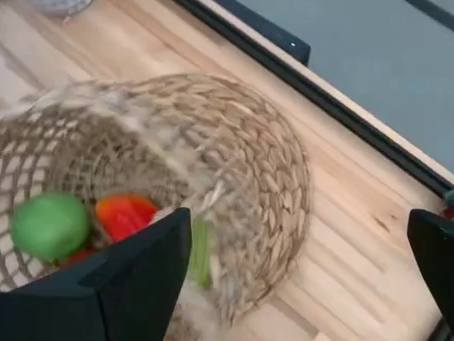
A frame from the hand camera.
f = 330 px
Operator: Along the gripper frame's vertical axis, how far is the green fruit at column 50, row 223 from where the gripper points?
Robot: 13.7 centimetres down
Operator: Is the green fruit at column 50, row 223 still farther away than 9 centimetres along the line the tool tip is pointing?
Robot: Yes
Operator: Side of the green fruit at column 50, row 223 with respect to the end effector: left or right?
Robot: Left
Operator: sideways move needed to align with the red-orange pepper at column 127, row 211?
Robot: 18.5 centimetres to the left
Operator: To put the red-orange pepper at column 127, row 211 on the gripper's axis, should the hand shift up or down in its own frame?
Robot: Down
